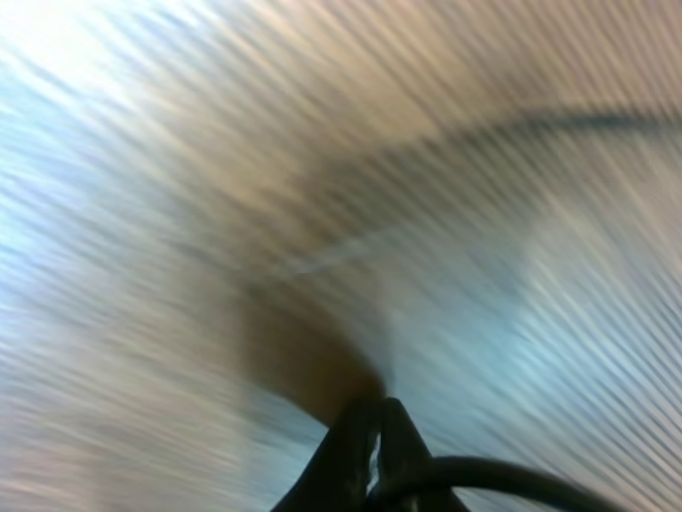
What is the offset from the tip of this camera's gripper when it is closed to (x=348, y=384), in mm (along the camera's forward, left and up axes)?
(3, 5, 7)

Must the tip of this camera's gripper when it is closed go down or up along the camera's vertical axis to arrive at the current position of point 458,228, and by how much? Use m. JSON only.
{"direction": "up", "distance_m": 0.040}

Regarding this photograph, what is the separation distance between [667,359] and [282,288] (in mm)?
101

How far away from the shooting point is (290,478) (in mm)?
103

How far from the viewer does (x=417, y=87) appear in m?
0.079

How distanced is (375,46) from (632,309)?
8.5cm

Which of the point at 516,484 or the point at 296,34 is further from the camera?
the point at 516,484

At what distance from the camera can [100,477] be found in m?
0.094

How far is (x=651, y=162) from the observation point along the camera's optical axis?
3.65 inches

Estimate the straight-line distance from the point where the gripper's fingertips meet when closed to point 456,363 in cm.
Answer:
2.3

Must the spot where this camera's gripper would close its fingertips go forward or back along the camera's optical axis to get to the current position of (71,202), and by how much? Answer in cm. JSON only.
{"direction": "back", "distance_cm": 1.8}

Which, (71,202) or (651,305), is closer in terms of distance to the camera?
(71,202)

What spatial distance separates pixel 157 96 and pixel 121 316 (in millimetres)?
38

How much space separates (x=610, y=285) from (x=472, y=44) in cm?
6.3

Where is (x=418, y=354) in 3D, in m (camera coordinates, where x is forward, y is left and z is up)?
(0.098, -0.017, -0.021)

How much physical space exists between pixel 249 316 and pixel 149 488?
0.044 metres

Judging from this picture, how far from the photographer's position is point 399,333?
0.095 m

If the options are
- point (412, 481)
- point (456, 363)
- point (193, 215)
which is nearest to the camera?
point (412, 481)

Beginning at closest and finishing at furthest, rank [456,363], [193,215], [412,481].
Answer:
1. [412,481]
2. [193,215]
3. [456,363]

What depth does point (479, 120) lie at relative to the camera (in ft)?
0.273

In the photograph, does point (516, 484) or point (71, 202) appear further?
point (516, 484)

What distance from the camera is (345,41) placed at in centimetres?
7.5

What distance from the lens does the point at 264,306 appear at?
0.088 meters

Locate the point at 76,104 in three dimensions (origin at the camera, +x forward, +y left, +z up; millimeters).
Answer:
(72, 40, 23)

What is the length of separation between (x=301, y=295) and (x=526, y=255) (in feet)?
0.156

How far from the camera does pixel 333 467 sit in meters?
0.065

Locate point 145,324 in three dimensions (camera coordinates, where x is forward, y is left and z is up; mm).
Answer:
(85, 35, -12)
